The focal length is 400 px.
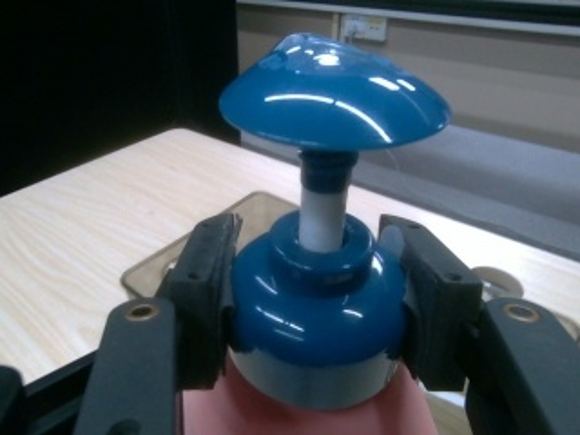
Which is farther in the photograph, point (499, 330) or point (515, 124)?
point (515, 124)

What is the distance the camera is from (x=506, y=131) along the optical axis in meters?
1.643

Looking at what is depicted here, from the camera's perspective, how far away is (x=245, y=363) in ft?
0.265

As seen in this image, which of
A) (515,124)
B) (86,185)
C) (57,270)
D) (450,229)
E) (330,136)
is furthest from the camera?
(515,124)

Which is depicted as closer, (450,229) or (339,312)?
(339,312)

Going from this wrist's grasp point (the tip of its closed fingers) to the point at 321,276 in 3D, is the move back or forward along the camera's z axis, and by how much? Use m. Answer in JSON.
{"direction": "back", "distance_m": 0.040}

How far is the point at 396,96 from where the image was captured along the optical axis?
64 mm

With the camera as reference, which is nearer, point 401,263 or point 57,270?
point 401,263

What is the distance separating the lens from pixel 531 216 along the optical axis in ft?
6.184

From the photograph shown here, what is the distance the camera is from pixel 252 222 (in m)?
0.378

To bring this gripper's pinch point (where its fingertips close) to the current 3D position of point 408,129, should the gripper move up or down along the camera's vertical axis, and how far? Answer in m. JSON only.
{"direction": "up", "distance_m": 0.020}

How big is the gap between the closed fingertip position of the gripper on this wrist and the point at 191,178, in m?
0.466

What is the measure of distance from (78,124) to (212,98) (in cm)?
52.3

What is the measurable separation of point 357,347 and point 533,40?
1727 mm

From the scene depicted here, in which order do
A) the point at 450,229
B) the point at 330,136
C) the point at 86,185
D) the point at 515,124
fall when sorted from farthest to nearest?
the point at 515,124 → the point at 86,185 → the point at 450,229 → the point at 330,136

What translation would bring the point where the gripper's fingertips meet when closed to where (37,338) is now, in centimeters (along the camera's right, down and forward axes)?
(-21.7, 9.6, 20.8)

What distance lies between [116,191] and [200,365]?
49.7 centimetres

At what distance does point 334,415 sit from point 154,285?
0.244m

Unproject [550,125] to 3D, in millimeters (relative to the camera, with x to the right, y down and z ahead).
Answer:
(989, -349, 1544)

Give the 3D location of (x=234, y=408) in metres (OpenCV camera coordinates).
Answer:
(-0.013, 0.044, 0.089)

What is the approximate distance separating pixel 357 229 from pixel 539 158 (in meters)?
2.699

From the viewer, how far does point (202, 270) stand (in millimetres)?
75

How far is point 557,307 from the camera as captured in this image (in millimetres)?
373

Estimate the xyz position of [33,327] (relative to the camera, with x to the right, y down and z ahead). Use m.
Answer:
(-0.224, 0.096, 0.330)

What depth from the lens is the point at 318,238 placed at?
0.245 feet

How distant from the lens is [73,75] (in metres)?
1.105

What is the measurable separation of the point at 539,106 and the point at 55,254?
1698mm
